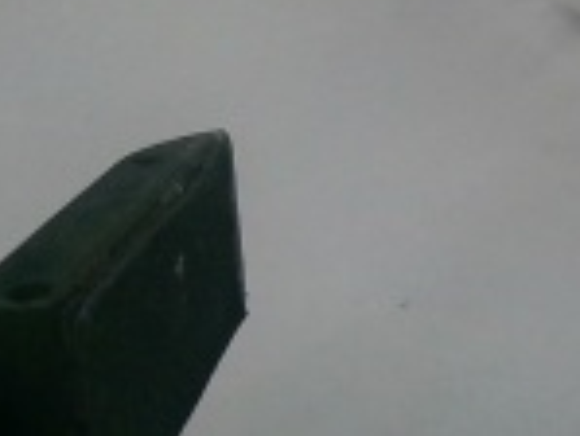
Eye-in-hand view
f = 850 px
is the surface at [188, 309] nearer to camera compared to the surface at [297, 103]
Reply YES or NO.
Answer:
YES
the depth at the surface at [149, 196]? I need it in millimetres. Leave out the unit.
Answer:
85
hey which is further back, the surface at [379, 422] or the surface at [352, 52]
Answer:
surface at [352, 52]
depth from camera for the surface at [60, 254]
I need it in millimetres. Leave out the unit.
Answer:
76
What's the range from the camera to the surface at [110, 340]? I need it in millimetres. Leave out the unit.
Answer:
75
